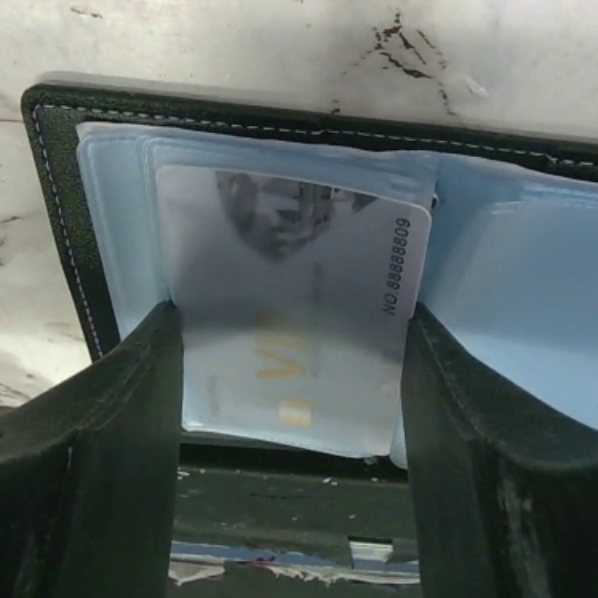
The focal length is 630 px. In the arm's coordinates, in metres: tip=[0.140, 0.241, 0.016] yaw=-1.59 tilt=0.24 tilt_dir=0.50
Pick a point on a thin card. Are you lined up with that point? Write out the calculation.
Thin card: at (293, 274)
Going straight down, the gripper lands at: (301, 319)
Gap right in the picture ≈ 0.000 m
Gap up in the picture ≈ 0.020 m
Picture right, in the arm's axes = (cos(yaw), sin(yaw)) = (cos(-1.59), sin(-1.59)) = (-0.019, -1.000)
Picture up, in the arm's axes = (-sin(yaw), cos(yaw)) = (1.000, -0.019)
Move = gap right × picture right + gap up × picture up = 0.000 × (-0.019, -1.000) + 0.020 × (1.000, -0.019) = (0.020, 0.000) m
Target = tip + move = (0.140, 0.241) + (0.020, 0.000) = (0.160, 0.241) m
Length of the move = √(0.020² + 0.000²) = 0.02000 m
Lined up (within 0.02 m)? 0.02000 ≥ 0.02, so no
